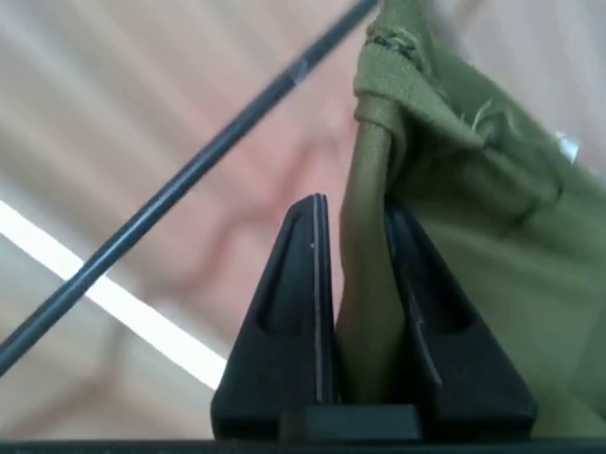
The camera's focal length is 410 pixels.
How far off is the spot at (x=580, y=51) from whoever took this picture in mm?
Its depth is about 1005 mm.

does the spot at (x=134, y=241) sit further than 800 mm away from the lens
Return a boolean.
False

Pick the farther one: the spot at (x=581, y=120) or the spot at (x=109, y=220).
The spot at (x=581, y=120), it's more distant.

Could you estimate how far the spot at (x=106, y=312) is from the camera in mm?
Looks like 571 mm.

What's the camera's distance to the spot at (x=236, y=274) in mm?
The spot at (x=236, y=274) sits about 679 mm away.

